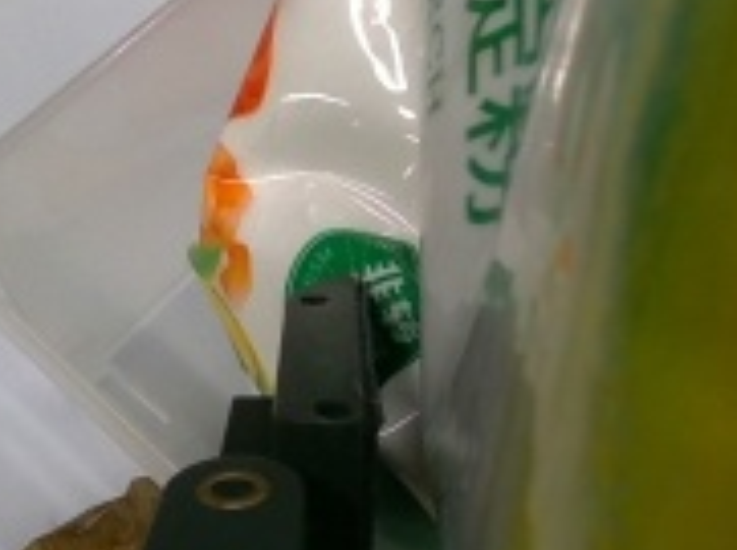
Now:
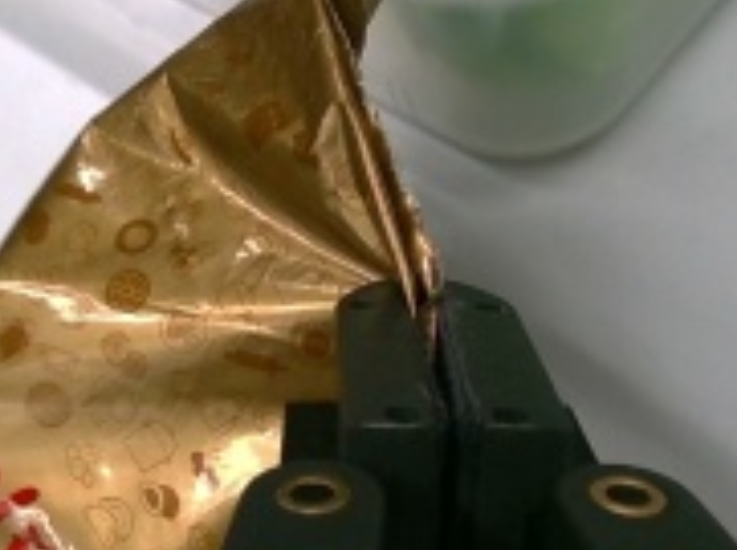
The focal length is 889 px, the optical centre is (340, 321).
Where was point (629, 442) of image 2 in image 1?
out of view
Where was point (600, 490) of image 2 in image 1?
on the gripper
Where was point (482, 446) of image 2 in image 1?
on the gripper
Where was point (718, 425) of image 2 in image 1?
out of view
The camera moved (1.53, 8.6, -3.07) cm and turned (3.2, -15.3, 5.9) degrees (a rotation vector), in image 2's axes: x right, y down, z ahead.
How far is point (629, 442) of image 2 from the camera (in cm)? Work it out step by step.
In image 1: out of view, so can't triangulate
Depth by eye: about 14.0 cm
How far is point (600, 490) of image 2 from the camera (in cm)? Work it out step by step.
In image 1: it moves with the camera, so can't triangulate
Depth by eye: about 7.5 cm
